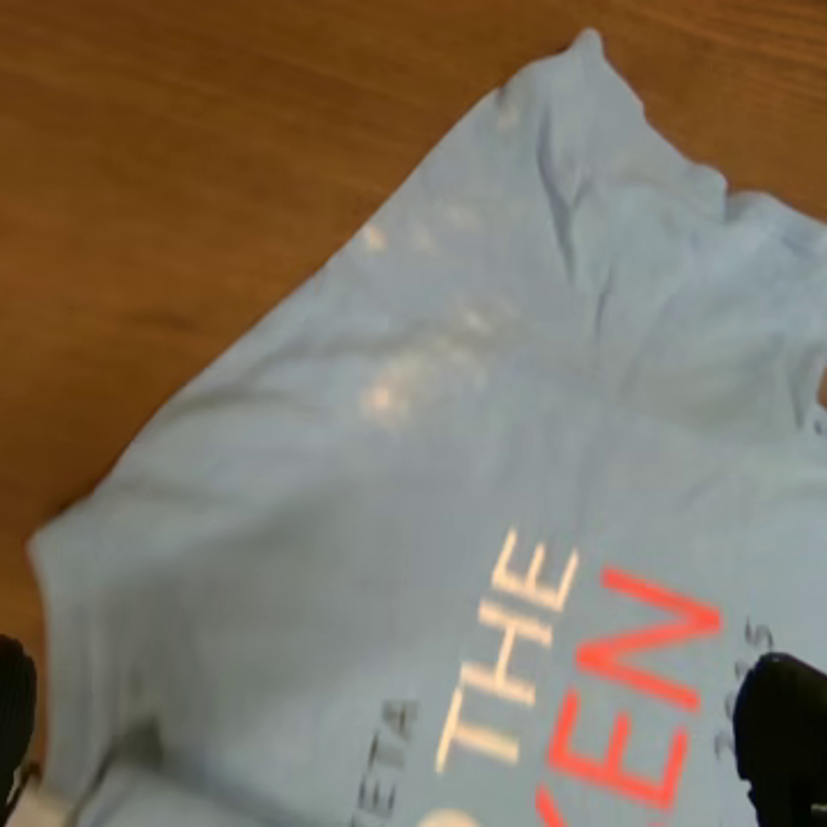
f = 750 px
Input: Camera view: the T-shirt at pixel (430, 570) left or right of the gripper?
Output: Right, that's it.
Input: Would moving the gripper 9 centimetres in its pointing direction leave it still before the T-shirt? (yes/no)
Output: Yes
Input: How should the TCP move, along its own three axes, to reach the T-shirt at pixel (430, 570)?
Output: Go 1.6 centimetres to the right, 11.7 centimetres down and 17.4 centimetres forward.
